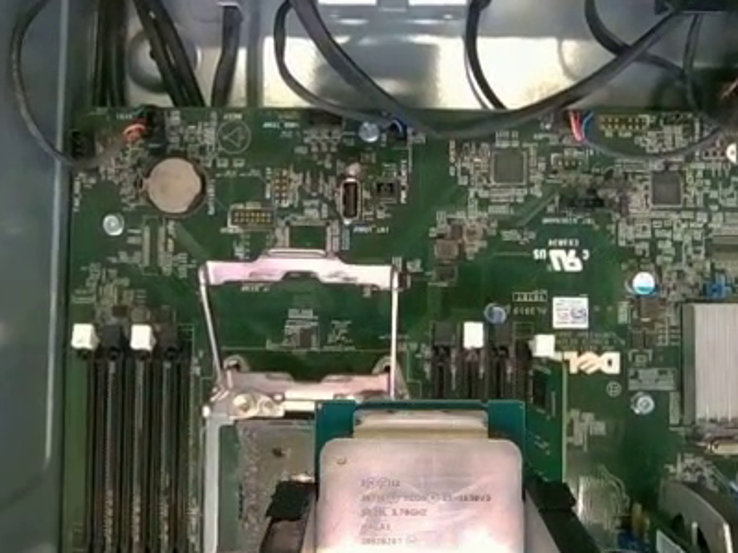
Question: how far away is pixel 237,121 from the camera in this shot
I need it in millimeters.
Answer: Roughly 271 mm

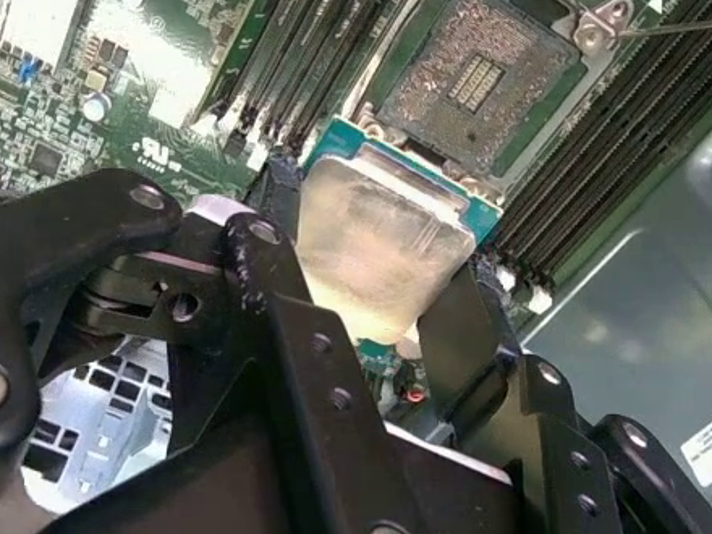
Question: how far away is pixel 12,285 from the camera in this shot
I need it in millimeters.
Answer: Roughly 72 mm

